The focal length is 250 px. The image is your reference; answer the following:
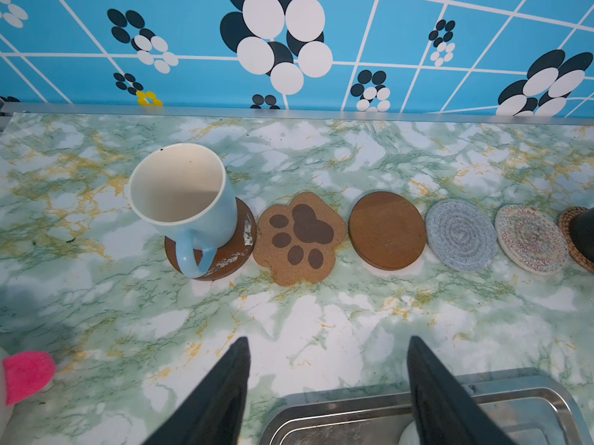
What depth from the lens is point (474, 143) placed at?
0.42 meters

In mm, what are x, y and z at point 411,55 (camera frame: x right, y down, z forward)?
(188, -258, 380)

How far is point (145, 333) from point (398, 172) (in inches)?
15.72

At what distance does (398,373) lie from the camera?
0.933 feet

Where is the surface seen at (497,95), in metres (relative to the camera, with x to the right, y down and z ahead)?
(0.395, -0.235, 0.440)

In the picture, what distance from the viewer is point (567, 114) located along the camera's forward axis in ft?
1.56

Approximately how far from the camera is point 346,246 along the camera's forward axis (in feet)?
1.13

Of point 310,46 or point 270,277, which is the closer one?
point 270,277

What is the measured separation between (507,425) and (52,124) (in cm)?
73.4

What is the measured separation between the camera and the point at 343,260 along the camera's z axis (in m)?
0.34

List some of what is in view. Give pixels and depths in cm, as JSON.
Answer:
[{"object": "end brown disc", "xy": [231, 256], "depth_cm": 33.2}, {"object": "tabletop", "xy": [322, 320], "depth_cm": 30.9}]

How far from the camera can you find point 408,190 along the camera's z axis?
1.243 ft

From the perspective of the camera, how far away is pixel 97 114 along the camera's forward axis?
1.452ft

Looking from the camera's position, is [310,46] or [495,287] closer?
[495,287]

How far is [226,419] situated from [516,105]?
0.67 metres

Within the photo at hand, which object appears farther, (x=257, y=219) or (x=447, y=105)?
(x=447, y=105)

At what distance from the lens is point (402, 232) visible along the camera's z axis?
340 mm

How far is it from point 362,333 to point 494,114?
0.51 meters
